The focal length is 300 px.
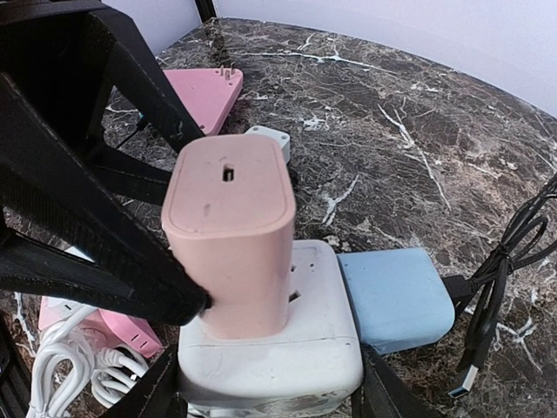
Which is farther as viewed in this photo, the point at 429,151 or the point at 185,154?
the point at 429,151

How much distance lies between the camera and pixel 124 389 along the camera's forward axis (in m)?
0.206

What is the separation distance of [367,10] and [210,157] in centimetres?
52.9

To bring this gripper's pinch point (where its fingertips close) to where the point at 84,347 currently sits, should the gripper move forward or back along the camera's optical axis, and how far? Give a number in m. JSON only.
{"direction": "forward", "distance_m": 0.080}

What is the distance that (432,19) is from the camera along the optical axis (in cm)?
37.2

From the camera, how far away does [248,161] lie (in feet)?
0.235

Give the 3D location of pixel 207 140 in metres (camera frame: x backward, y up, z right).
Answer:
(-0.080, 0.019, -0.017)

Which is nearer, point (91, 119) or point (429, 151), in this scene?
point (91, 119)

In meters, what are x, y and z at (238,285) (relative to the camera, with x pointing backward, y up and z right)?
(-0.063, -0.016, -0.007)

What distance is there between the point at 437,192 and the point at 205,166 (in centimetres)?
28.9

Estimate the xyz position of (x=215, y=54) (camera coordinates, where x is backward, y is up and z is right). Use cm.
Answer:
(-49.1, 28.5, -10.1)

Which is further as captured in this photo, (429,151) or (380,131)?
(380,131)

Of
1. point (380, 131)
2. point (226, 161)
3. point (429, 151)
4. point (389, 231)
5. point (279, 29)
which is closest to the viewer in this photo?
point (226, 161)

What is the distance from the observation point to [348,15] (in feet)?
1.505

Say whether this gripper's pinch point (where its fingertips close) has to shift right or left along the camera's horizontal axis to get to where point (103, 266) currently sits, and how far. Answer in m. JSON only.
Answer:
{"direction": "left", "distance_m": 0.037}

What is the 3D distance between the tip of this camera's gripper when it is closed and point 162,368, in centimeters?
3.8

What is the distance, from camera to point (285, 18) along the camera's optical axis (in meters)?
0.541

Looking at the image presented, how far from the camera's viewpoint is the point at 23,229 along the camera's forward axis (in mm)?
351

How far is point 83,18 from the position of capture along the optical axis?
0.219 ft

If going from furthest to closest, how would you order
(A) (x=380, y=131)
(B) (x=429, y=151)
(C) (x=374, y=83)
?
(C) (x=374, y=83) → (A) (x=380, y=131) → (B) (x=429, y=151)

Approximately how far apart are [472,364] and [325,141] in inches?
11.32

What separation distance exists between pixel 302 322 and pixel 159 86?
3.26 inches

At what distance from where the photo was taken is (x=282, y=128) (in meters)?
0.361

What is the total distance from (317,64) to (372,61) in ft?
0.297

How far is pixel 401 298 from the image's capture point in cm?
10.0

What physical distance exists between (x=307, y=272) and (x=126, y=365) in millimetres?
173

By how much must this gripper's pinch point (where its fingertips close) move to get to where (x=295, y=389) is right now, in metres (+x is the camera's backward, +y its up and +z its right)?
(0.022, 0.003, 0.007)
